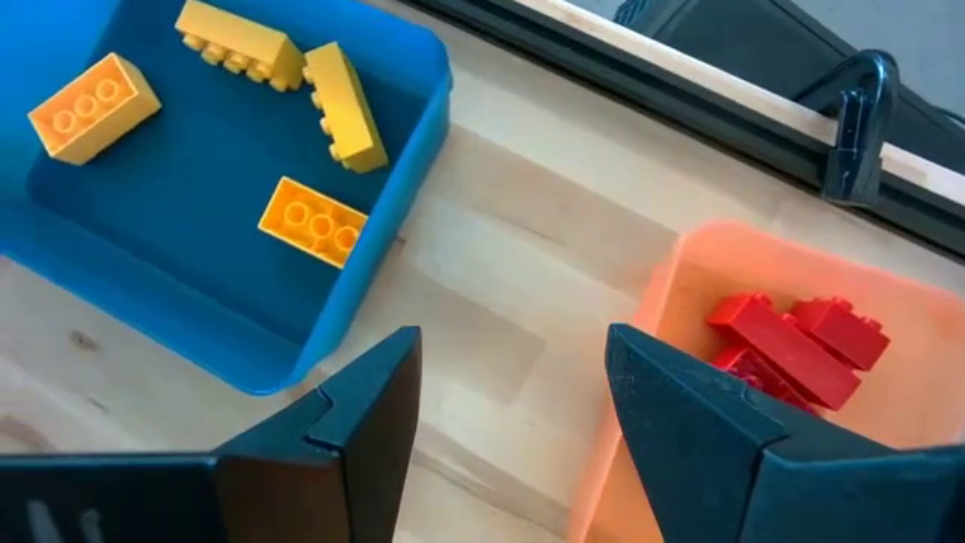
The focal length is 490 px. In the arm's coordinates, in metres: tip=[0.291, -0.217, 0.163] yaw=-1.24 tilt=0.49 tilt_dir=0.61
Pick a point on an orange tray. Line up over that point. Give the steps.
Orange tray: at (680, 302)
Spot straight below the gripper: (543, 337)
Error right in the picture ≈ 0.075 m
Error up in the picture ≈ 0.020 m
Picture right, in the arm's axes = (cos(yaw), sin(yaw)) = (cos(-1.24), sin(-1.24)) = (0.325, -0.946)
Picture up, in the arm's axes = (-sin(yaw), cos(yaw)) = (0.946, 0.325)
Move = error right · picture right + error up · picture up = 0.075 · (0.325, -0.946) + 0.020 · (0.946, 0.325) = (0.043, -0.064) m
New position = tip + move = (0.291, -0.217) + (0.043, -0.064) = (0.334, -0.281) m
Distance to move = √(0.043² + (-0.064)²) = 0.077 m
Lined up before moving (within 0.02 m)? 0.077 ≥ 0.02, so no
